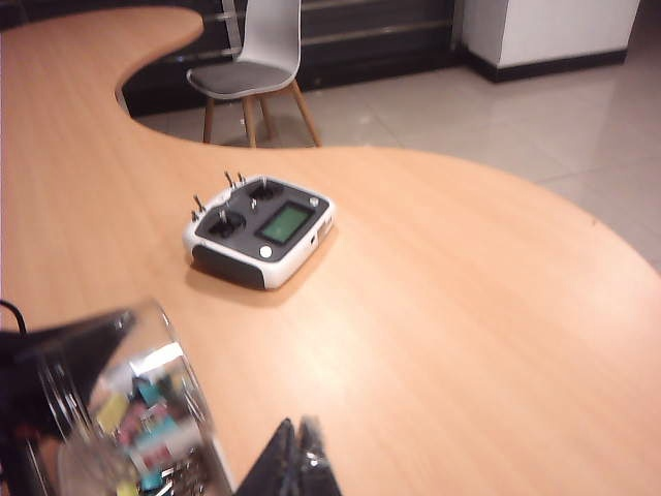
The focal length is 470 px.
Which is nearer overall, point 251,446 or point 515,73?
point 251,446

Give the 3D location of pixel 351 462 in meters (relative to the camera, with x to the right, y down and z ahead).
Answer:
(0.013, 0.183, 0.400)

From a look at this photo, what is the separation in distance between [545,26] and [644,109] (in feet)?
2.736

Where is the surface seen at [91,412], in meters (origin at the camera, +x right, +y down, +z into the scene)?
(-0.131, 0.089, 0.252)

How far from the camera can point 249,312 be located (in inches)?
21.46

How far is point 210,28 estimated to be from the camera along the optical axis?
3.024m

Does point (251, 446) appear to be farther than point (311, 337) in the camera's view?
No

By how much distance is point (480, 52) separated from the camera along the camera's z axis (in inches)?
131.77

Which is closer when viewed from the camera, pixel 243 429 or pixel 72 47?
pixel 243 429

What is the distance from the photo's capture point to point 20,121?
105.1 centimetres

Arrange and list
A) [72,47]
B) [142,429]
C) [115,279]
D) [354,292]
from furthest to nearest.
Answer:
[72,47] > [115,279] > [354,292] > [142,429]

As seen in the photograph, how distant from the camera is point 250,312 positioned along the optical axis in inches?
21.45

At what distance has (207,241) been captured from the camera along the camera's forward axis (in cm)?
57.1

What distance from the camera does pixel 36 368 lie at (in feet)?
0.918

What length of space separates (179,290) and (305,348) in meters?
0.188

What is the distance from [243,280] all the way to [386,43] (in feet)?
10.840

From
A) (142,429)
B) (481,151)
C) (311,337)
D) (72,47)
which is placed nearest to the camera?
(142,429)

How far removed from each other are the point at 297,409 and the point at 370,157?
19.92 inches

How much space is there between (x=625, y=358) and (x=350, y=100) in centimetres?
297.1

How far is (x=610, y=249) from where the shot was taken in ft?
1.954

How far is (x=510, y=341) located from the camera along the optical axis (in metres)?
0.490

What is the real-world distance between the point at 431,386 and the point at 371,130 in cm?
252.3

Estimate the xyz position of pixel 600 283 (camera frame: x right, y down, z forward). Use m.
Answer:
(0.308, 0.043, 0.550)
